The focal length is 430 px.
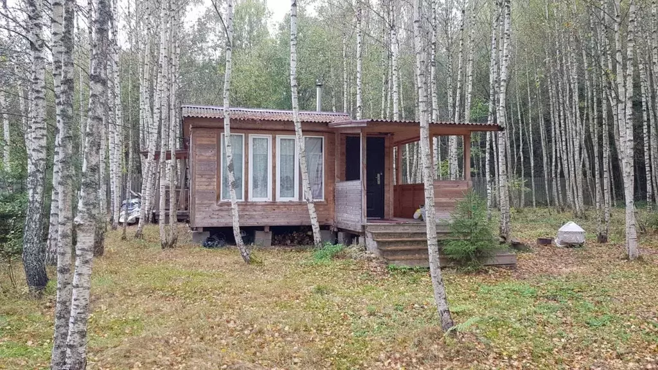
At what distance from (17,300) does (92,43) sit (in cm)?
472

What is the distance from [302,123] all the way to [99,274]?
5.44 meters

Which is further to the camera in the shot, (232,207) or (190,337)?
(232,207)

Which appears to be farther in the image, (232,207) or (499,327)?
(232,207)

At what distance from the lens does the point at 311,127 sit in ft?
34.6

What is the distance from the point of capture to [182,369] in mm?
3746

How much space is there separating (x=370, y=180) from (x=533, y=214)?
1167cm

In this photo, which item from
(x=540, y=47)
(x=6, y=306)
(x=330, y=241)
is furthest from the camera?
(x=540, y=47)

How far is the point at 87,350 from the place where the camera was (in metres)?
4.11

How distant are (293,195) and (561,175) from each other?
821 inches

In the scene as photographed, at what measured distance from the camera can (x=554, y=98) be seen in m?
18.2

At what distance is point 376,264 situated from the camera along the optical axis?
7.95 m

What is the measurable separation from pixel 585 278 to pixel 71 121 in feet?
25.2

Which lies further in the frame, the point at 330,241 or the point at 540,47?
the point at 540,47

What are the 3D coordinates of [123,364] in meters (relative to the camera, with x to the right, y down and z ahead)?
(-1.81, 1.58, 3.81)

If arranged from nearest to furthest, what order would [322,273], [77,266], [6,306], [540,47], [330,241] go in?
[77,266] → [6,306] → [322,273] → [330,241] → [540,47]

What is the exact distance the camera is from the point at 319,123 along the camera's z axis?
1045cm

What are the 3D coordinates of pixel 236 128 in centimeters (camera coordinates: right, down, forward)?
(-218, -134, 1023)

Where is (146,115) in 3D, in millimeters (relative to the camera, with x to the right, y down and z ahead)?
(-6413, -2423, 15195)

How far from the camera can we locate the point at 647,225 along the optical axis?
12.1 m

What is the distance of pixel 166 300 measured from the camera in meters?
5.80

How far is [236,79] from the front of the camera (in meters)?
22.7

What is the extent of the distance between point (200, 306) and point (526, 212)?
57.7 feet
